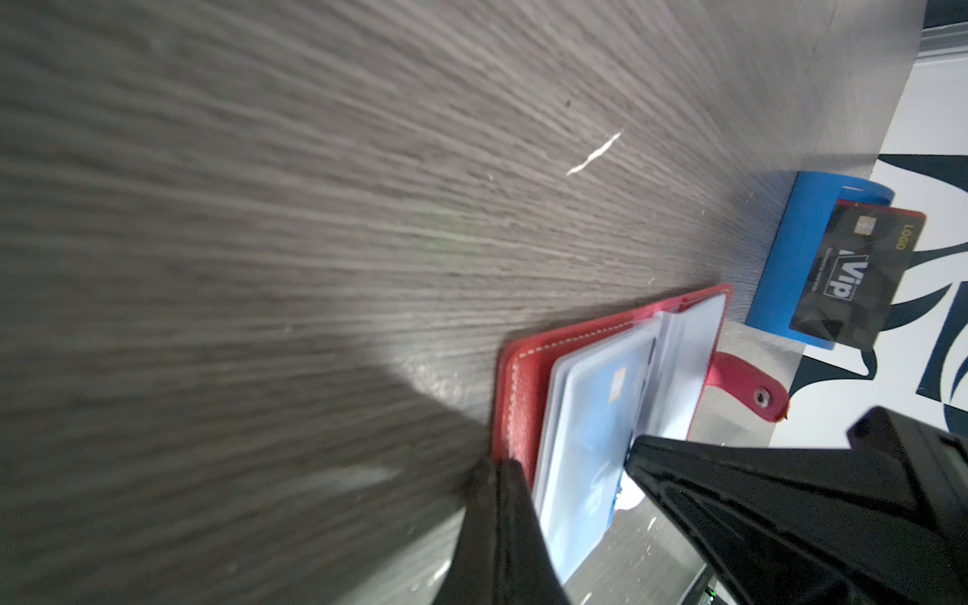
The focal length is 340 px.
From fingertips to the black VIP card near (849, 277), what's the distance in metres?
about 0.270m
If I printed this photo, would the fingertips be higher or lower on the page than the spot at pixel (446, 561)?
higher
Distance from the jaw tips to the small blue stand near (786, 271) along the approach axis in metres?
about 0.146m
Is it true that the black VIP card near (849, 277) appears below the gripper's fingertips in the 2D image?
no
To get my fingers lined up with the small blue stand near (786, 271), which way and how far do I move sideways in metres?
right by 0.200m
